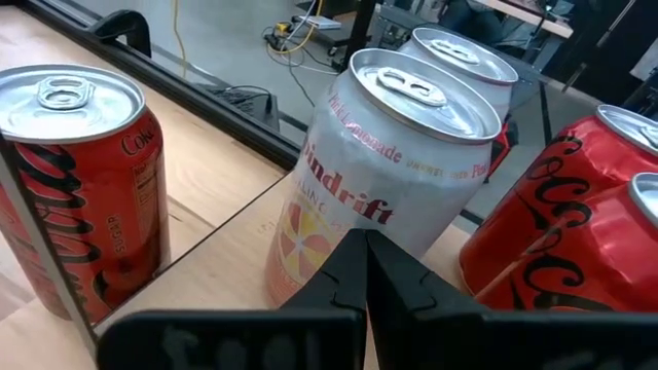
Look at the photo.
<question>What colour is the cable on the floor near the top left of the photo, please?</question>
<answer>It is yellow.</answer>
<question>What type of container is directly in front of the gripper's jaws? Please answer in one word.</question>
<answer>Can</answer>
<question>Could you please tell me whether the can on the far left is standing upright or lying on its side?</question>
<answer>It is standing upright.</answer>
<question>How far is the white Spindrift can at pixel (386,176) from where the picture was taken in centimeters?</question>
<answer>10 cm.</answer>
